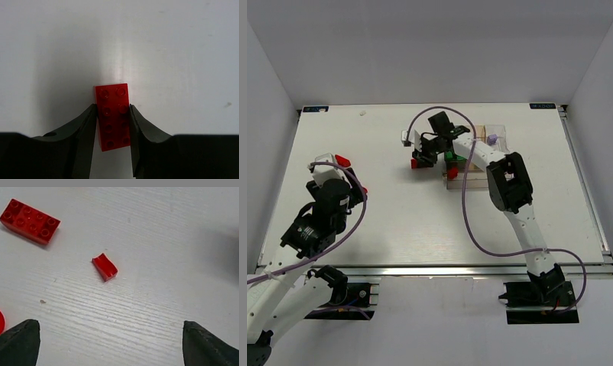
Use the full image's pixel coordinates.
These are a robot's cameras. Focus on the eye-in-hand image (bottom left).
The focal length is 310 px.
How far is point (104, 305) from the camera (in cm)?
36.9
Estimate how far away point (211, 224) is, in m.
0.43
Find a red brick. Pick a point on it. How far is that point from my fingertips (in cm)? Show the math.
Where the fingertips would meet: pixel (109, 327), depth ~ 14.9 cm
Red brick: pixel (29, 221), depth ~ 36.0 cm
Ahead = object depth - fingertip depth = 36.0 - 14.9 = 21.1 cm
Right of the fingertips ~ -10.1 cm
Down from the fingertips ~ -10.0 cm
Straight-line distance = sqrt(ahead**2 + right**2 + down**2) = sqrt(21.1**2 + (-10.1)**2 + (-10.0)**2) = 25.4 cm
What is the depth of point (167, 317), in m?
0.38
